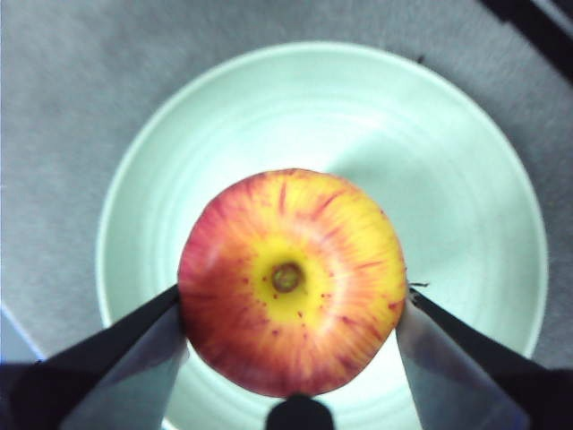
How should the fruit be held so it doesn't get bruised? Gently, with a light, even grip.
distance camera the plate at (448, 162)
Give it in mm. 191 mm
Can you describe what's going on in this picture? A red and yellow apple is held between the gripper's fingers, seen from above. Below it is a pale green round plate resting on a mottled grey surface.
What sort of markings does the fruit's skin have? Its skin has red streaks and small specks over a yellow background.
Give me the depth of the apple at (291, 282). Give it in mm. 109 mm
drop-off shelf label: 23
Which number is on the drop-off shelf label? The drop-off shelf label is 23.
